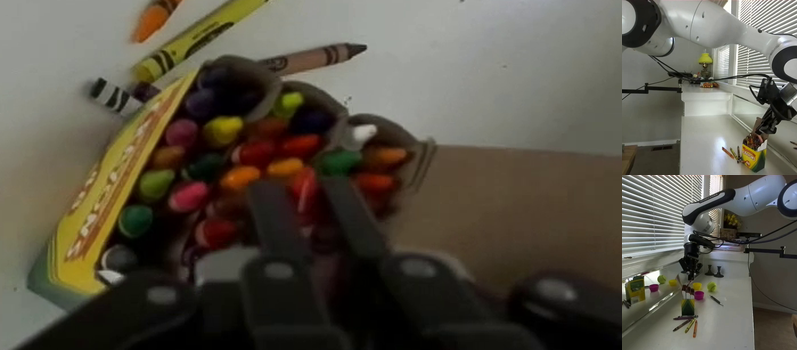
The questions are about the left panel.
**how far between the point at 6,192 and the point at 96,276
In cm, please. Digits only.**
8.7

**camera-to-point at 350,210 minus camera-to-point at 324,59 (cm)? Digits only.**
-20.6

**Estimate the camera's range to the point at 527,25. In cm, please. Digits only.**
43.0

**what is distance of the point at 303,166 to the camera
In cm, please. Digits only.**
22.7

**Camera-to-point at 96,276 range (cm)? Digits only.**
22.3

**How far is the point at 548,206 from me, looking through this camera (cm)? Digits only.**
19.6

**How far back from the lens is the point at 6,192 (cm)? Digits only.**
29.0

